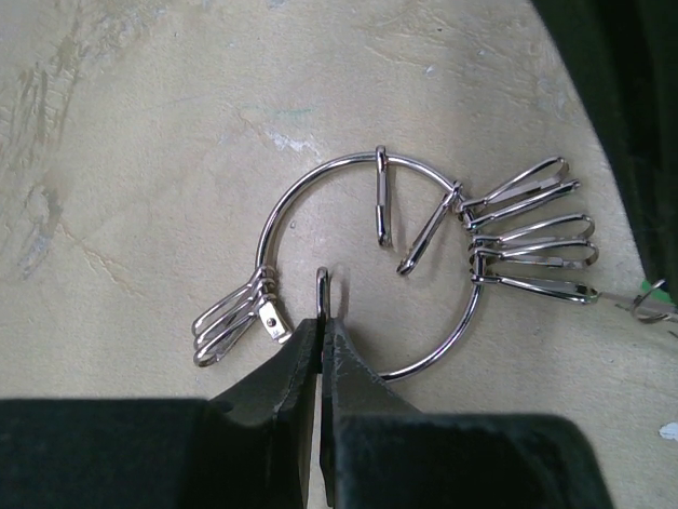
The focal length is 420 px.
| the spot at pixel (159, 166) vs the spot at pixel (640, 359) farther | The spot at pixel (159, 166). |
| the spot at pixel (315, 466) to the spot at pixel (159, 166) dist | 14.3 centimetres. |
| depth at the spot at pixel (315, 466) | 11.8 centimetres. |
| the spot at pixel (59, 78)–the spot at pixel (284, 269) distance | 16.6 centimetres. |
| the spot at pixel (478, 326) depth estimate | 14.0 centimetres. |
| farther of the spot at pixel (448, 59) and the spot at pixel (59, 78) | The spot at pixel (59, 78). |
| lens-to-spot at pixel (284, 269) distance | 16.3 centimetres. |
